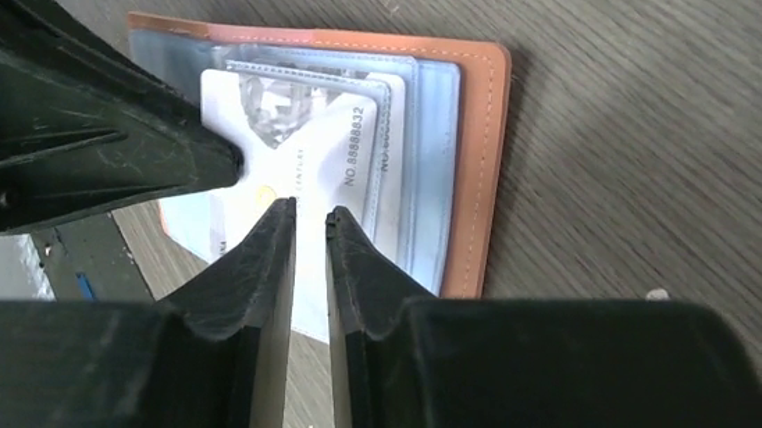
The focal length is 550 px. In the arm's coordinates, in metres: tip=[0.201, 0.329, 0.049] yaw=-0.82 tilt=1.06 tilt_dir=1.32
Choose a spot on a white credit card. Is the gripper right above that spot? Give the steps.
White credit card: at (306, 138)
Spot straight below the gripper: (379, 205)
Gap right in the picture ≈ -0.007 m
Gap up in the picture ≈ 0.022 m
Picture right, in the arm's axes = (cos(yaw), sin(yaw)) = (cos(-0.82), sin(-0.82)) = (0.682, -0.731)
Picture up, in the arm's axes = (-sin(yaw), cos(yaw)) = (0.731, 0.682)
Move = gap right * picture right + gap up * picture up = -0.007 * (0.682, -0.731) + 0.022 * (0.731, 0.682) = (0.011, 0.020) m
New position = tip + move = (0.201, 0.329) + (0.011, 0.020) = (0.212, 0.349) m
Distance to move = sqrt(0.011^2 + 0.020^2) = 0.023 m
Lined up (within 0.02 m)? 0.023 >= 0.02, so no
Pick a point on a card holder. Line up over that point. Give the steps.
Card holder: at (485, 63)
Spot straight below the gripper: (379, 205)
Gap right in the picture ≈ 0.041 m
Gap up in the picture ≈ 0.041 m
Picture right, in the arm's axes = (cos(yaw), sin(yaw)) = (cos(-0.82), sin(-0.82)) = (0.682, -0.731)
Picture up, in the arm's axes = (-sin(yaw), cos(yaw)) = (0.731, 0.682)
Move = gap right * picture right + gap up * picture up = 0.041 * (0.682, -0.731) + 0.041 * (0.731, 0.682) = (0.058, -0.002) m
New position = tip + move = (0.201, 0.329) + (0.058, -0.002) = (0.259, 0.327) m
Distance to move = sqrt(0.058^2 + (-0.002)^2) = 0.058 m
Lined up already (within 0.02 m)? 0.058 >= 0.02, so no
